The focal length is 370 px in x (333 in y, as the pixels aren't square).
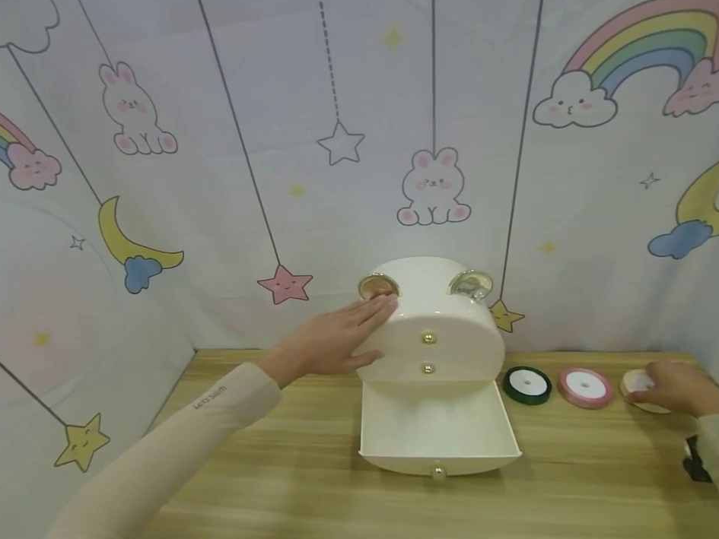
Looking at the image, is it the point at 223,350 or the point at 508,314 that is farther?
the point at 223,350

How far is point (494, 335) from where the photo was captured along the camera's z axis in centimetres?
56.0

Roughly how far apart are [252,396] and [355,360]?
0.15 m

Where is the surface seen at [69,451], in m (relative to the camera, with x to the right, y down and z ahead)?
(-0.414, 0.290, 0.514)

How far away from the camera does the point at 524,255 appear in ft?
2.07

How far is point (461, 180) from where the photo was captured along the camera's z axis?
0.58 meters

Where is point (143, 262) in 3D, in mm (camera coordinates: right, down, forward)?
(-412, -14, 692)

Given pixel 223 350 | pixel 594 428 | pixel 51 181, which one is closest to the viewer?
pixel 51 181

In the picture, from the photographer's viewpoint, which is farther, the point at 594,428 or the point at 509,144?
the point at 594,428

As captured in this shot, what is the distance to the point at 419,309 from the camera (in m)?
0.64

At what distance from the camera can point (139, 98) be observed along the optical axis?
1.691 ft

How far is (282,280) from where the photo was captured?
0.69 meters

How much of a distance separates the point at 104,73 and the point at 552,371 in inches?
35.01

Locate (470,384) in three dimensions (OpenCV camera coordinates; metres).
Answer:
(0.173, 0.201, 0.594)

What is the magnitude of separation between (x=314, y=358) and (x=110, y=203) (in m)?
0.48

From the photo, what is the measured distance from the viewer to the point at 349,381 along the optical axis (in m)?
0.68

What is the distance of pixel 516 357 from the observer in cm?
72.3

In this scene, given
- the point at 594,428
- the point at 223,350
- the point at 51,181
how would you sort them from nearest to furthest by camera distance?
1. the point at 51,181
2. the point at 594,428
3. the point at 223,350

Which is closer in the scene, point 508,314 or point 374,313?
point 374,313

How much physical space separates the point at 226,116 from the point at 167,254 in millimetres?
323

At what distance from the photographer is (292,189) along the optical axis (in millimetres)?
588

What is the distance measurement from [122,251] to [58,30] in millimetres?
359

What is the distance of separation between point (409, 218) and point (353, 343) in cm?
25.6
